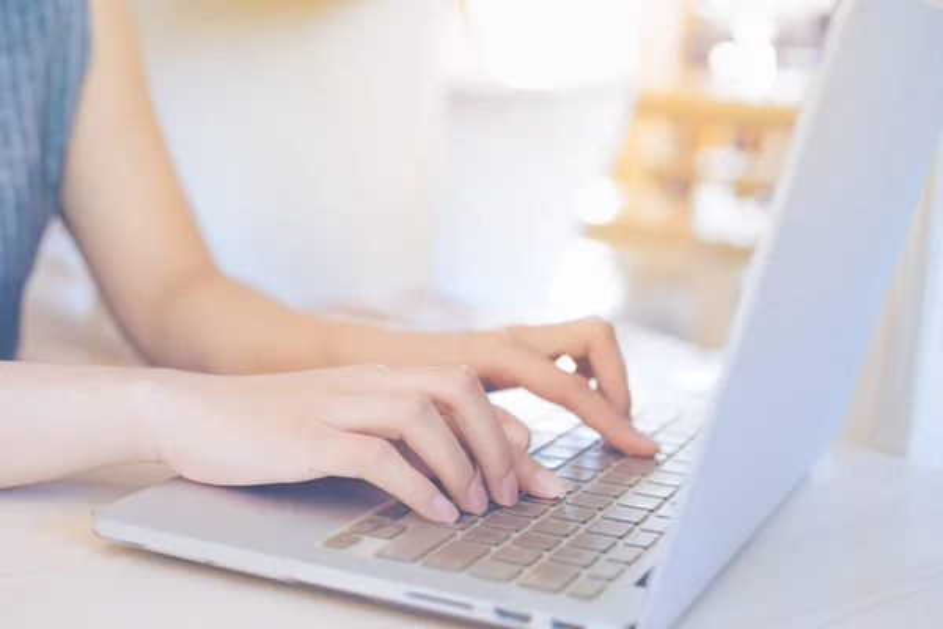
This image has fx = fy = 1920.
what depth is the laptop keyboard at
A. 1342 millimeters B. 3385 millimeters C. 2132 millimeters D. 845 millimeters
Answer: D
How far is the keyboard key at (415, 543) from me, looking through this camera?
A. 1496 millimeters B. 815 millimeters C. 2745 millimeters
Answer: B
